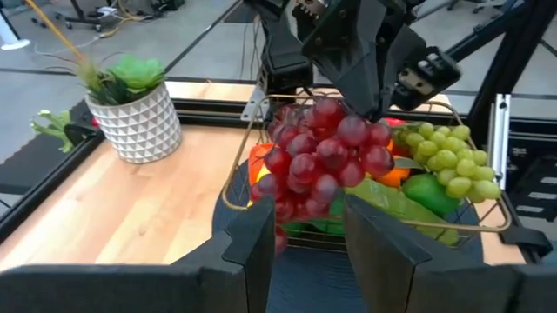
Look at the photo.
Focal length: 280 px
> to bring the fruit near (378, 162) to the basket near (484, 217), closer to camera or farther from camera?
Farther
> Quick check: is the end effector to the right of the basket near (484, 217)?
No
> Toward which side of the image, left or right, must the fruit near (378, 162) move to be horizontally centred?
Left
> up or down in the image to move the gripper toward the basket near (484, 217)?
Down
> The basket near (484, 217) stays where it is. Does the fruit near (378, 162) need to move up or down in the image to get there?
Down
